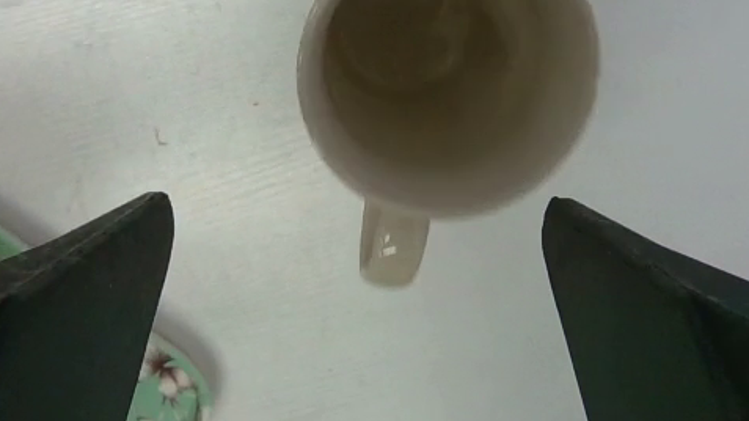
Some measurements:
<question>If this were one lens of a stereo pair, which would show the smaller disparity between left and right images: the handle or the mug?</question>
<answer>the mug</answer>
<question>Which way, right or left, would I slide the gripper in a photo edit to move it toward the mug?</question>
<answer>right</answer>
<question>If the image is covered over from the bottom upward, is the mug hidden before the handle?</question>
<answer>no</answer>
